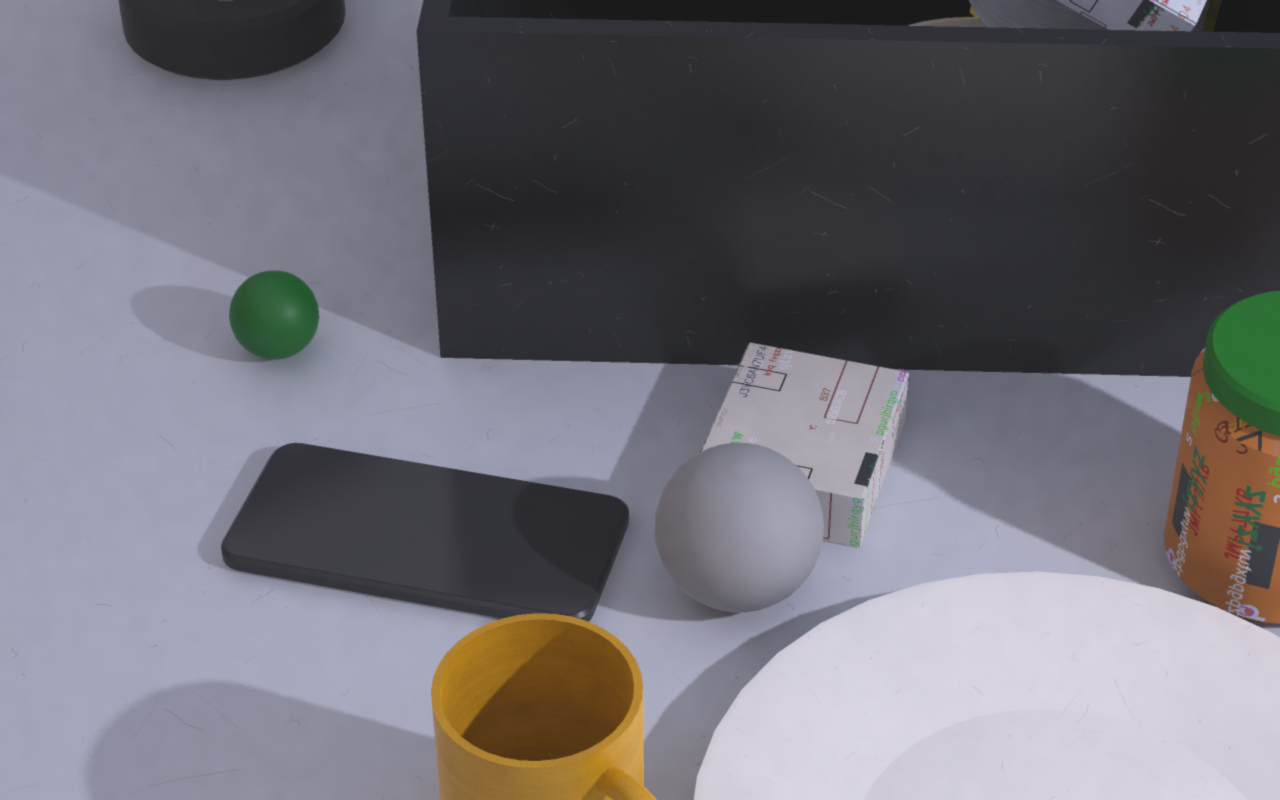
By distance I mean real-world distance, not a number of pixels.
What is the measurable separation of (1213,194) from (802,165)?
0.172 m

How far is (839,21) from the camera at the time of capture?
1338 mm

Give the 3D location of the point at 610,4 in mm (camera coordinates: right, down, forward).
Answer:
(-16, -211, 1338)

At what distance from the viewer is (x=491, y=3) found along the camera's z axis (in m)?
1.194

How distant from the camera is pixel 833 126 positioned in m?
1.038

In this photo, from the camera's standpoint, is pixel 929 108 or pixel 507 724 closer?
pixel 507 724

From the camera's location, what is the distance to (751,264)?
1.085m

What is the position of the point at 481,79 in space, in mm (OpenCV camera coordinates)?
(-65, -132, 1031)

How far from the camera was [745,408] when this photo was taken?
1054 mm

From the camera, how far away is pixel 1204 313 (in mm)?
1090

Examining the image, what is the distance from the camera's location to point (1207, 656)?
37.74 inches

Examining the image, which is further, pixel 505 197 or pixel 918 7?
pixel 918 7

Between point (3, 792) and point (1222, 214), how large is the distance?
0.545m

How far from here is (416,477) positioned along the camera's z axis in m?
1.052

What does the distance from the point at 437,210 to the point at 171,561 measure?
0.614 feet

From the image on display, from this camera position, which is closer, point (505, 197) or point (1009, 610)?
point (1009, 610)

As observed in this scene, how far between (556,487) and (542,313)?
9.7 cm
